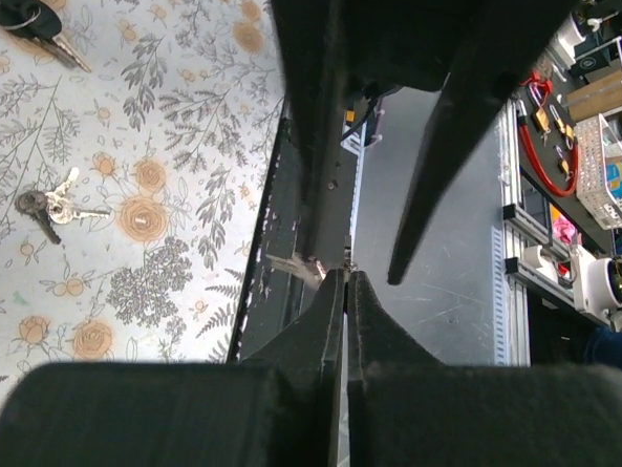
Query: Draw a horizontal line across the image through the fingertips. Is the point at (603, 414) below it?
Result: Yes
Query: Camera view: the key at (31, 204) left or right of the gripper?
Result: Left
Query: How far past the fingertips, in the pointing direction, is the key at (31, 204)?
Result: About 14.1 cm
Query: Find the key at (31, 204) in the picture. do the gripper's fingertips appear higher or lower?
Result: Lower
